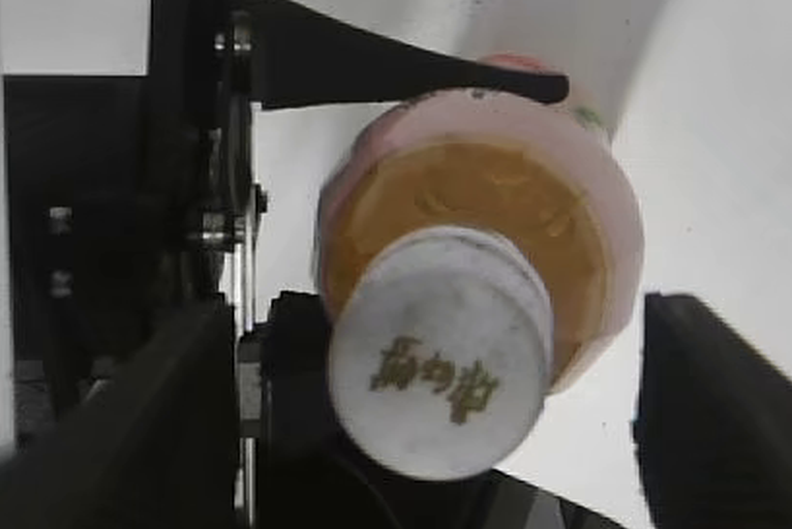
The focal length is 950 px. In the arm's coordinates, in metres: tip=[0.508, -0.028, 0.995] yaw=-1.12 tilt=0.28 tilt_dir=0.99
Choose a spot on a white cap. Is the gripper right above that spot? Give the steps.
White cap: pixel (442, 332)
Spot straight below the gripper: (442, 364)
Offset right in the picture ≈ 0.000 m
Offset up in the picture ≈ 0.004 m
Picture right, in the arm's axes = (cos(yaw), sin(yaw)) = (cos(-1.12), sin(-1.12)) = (0.436, -0.900)
Picture up, in the arm's axes = (-sin(yaw), cos(yaw)) = (0.900, 0.436)
Move = offset right * picture right + offset up * picture up = 0.000 * (0.436, -0.900) + 0.004 * (0.900, 0.436) = (0.004, 0.002) m
New position = tip + move = (0.508, -0.028) + (0.004, 0.002) = (0.512, -0.026) m
Distance to move = sqrt(0.004^2 + 0.002^2) = 0.004 m
Lined up (within 0.02 m)? 0.004 < 0.02, so yes
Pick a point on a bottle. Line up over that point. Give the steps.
Bottle: pixel (537, 283)
Spot straight below the gripper: (442, 364)
Offset right in the picture ≈ 0.012 m
Offset up in the picture ≈ 0.008 m
Picture right, in the arm's axes = (cos(yaw), sin(yaw)) = (cos(-1.12), sin(-1.12)) = (0.436, -0.900)
Picture up, in the arm's axes = (-sin(yaw), cos(yaw)) = (0.900, 0.436)
Move = offset right * picture right + offset up * picture up = 0.012 * (0.436, -0.900) + 0.008 * (0.900, 0.436) = (0.012, -0.007) m
New position = tip + move = (0.508, -0.028) + (0.012, -0.007) = (0.520, -0.035) m
Distance to move = sqrt(0.012^2 + (-0.007)^2) = 0.014 m
Already lined up (within 0.02 m)? 0.014 < 0.02, so yes
